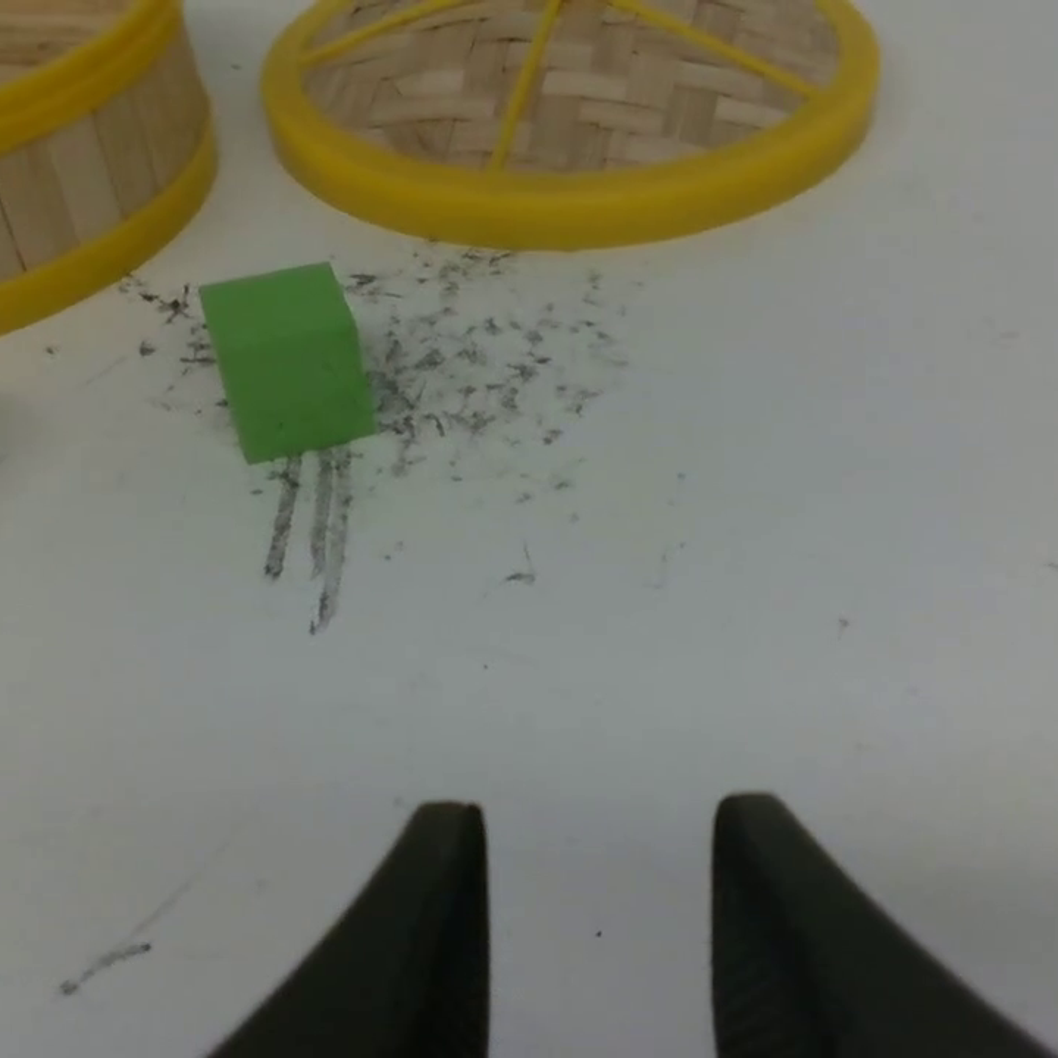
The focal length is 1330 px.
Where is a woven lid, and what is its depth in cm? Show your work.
Pixel: (660, 78)
Edges: (303, 85), (825, 85)
Size in the image = 825 - 303 = 522 px
Actual size ≈ 17.9 cm
Depth = focal length * actual size / size in the image = 1330 * 17.9 / 522 = 45.6 cm
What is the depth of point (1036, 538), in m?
0.312
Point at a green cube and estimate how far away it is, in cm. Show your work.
Pixel: (281, 321)
Edges: (267, 274), (314, 449)
Size in the image = sqrt((314 - 267)^2 + (449 - 274)^2) = 181 px
Actual size ≈ 4.6 cm
Depth = focal length * actual size / size in the image = 1330 * 4.6 / 181 = 33.8 cm
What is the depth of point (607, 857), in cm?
25.3
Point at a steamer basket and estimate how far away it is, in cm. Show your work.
Pixel: (495, 122)
Edges: (272, 124), (866, 124)
Size in the image = 866 - 272 = 594 px
Actual size ≈ 19.9 cm
Depth = focal length * actual size / size in the image = 1330 * 19.9 / 594 = 44.6 cm
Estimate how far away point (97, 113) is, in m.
0.387
